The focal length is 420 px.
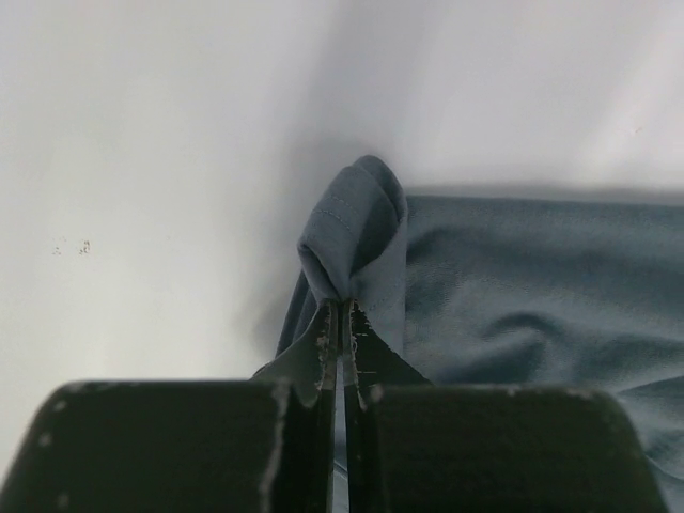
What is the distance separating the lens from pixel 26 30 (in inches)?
6.12

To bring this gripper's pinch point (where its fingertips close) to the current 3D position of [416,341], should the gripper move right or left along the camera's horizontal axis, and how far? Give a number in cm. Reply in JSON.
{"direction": "right", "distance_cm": 3.1}

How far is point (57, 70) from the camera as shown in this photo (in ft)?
0.519

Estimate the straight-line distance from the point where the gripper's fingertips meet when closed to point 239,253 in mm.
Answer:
48

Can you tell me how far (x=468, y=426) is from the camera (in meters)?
0.033

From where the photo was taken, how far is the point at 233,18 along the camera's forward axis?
141 mm

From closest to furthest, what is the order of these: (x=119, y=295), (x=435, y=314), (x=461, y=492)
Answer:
(x=461, y=492)
(x=435, y=314)
(x=119, y=295)

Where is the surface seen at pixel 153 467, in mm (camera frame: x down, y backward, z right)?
(16, -32, -14)

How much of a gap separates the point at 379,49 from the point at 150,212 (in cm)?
10.8

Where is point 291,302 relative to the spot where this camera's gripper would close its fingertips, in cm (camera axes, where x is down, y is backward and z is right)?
(0.2, -2.3, -1.8)

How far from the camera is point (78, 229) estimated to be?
180 millimetres

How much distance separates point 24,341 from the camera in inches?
8.27

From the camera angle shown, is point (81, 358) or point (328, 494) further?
point (81, 358)

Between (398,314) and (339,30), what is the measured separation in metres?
0.099

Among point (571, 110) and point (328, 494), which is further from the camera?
point (571, 110)

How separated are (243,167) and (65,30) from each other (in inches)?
3.11

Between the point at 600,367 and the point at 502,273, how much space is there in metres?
0.051

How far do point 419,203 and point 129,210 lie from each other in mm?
117

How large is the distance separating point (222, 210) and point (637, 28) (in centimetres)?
14.8

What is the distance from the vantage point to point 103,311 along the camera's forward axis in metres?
0.194

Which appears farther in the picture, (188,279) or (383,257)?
(188,279)

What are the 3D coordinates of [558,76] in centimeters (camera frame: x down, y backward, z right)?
(-5.5, -12.9, 6.7)

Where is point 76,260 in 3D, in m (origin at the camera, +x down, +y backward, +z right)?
(0.003, -0.186, -0.117)

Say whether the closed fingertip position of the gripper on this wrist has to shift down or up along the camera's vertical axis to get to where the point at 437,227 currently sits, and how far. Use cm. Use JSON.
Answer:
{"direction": "up", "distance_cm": 2.7}

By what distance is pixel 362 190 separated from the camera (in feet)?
0.476

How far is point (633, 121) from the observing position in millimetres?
130

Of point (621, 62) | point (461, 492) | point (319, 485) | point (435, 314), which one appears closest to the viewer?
point (461, 492)
